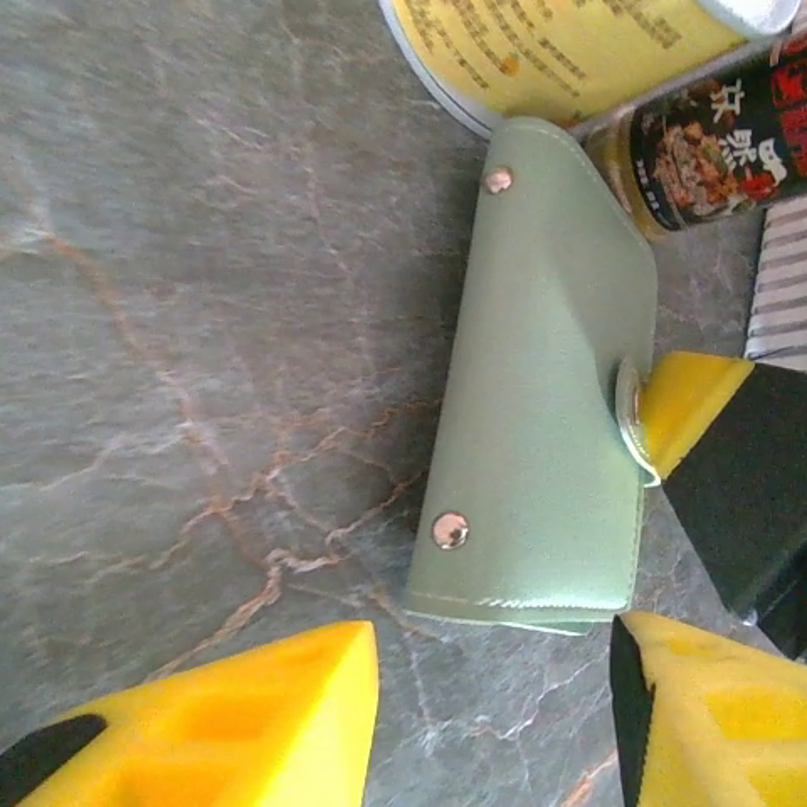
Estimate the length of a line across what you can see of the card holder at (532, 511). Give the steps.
True span ≈ 10.4 cm
Edges: (513, 624), (597, 173)
Apparent span = √((597 - 513)² + (624 - 173)²) = 459 px
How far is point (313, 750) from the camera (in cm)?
6.8
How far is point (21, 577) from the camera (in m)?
0.094
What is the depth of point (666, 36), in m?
0.124
